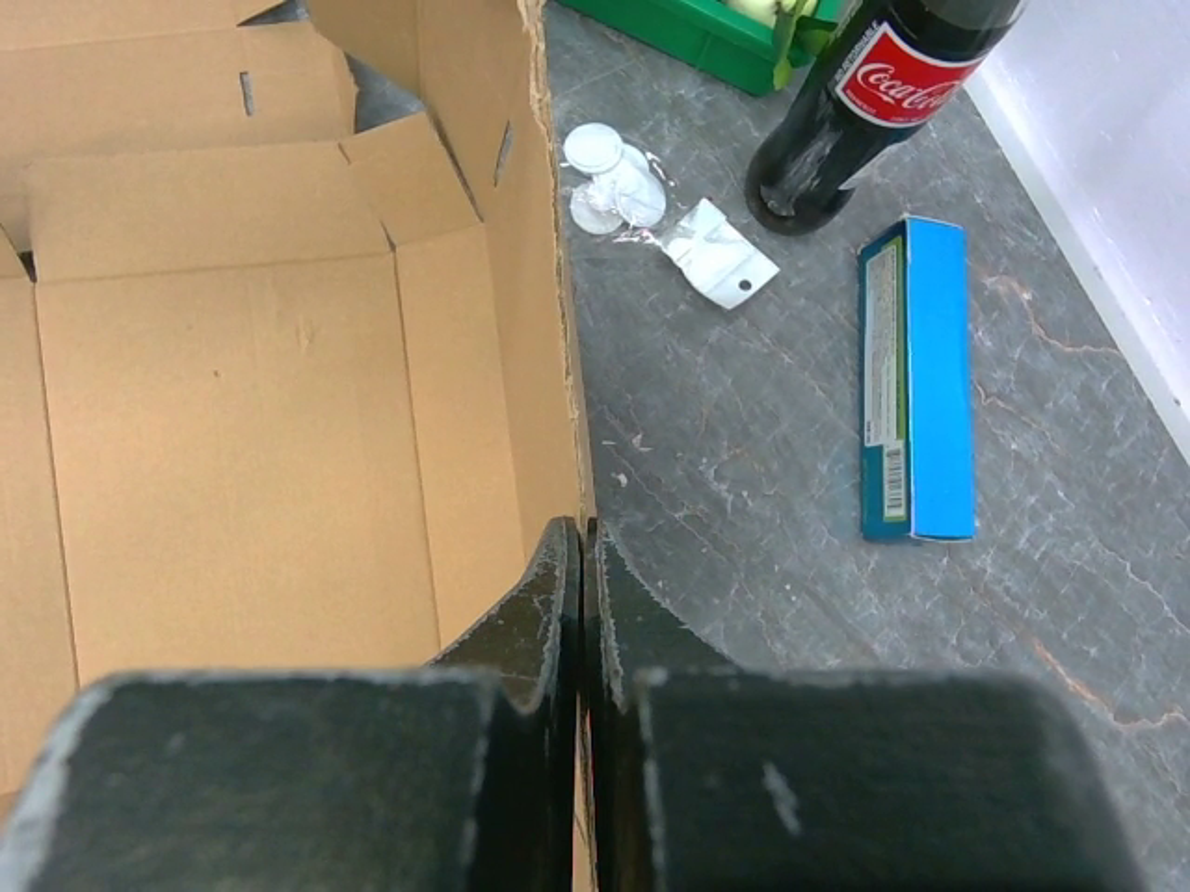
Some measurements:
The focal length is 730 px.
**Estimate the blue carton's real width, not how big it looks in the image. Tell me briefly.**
It's about 59 mm across.

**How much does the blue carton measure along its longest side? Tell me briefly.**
It's 186 mm long.

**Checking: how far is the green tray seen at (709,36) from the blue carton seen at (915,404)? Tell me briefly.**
It's about 253 mm.

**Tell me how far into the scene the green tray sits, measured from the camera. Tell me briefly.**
438 mm.

